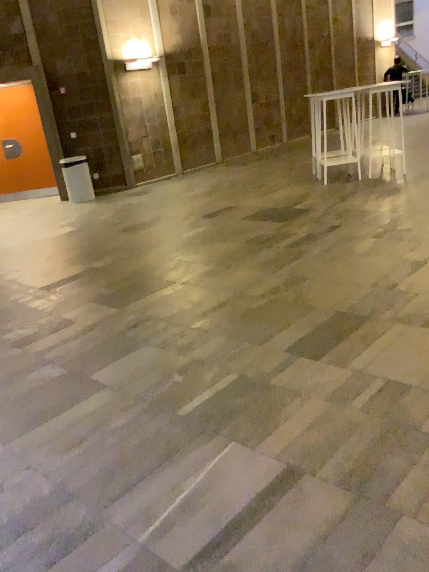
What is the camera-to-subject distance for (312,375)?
2.67 m

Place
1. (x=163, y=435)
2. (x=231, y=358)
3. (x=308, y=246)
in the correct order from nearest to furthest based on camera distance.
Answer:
(x=163, y=435)
(x=231, y=358)
(x=308, y=246)

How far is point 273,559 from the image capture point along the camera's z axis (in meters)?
1.65

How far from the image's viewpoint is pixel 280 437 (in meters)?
2.23

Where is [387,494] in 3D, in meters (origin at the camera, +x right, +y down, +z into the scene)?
(0.60, 0.73, 1.85)

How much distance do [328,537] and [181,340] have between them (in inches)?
69.0

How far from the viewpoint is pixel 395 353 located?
2.76 metres

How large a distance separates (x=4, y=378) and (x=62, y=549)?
1.56 metres

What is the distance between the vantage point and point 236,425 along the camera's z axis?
2.36 meters

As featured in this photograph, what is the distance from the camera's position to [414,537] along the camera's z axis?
1669 millimetres

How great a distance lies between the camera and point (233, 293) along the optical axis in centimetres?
390

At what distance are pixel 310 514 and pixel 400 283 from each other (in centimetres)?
220

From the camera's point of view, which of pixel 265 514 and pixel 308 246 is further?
pixel 308 246

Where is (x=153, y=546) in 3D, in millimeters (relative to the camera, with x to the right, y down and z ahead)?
(-203, 875, 1765)

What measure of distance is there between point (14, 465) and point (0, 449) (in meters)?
0.18

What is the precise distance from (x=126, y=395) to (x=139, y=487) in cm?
75

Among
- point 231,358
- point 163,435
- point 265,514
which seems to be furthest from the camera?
point 231,358

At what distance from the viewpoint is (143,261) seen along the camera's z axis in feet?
16.3

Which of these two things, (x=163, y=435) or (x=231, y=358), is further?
(x=231, y=358)

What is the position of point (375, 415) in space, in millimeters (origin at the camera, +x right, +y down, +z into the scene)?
(691, 557, 2283)

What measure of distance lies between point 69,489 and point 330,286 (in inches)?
91.6

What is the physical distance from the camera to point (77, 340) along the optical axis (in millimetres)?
3513
